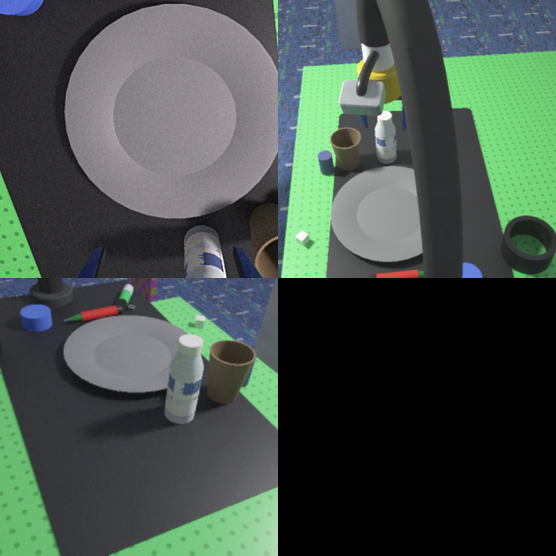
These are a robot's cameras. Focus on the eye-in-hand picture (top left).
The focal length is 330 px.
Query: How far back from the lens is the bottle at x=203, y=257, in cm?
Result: I'd estimate 35.4 cm.
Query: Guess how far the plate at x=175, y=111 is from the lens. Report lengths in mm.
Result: Approximately 367 mm.
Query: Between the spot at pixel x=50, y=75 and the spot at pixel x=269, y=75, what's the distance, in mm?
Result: Around 233 mm, point to point.
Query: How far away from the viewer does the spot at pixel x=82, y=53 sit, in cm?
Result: 34.8 cm from the camera.
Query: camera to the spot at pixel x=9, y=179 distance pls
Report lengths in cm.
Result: It's 42.2 cm away.
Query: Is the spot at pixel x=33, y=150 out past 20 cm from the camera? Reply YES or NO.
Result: YES
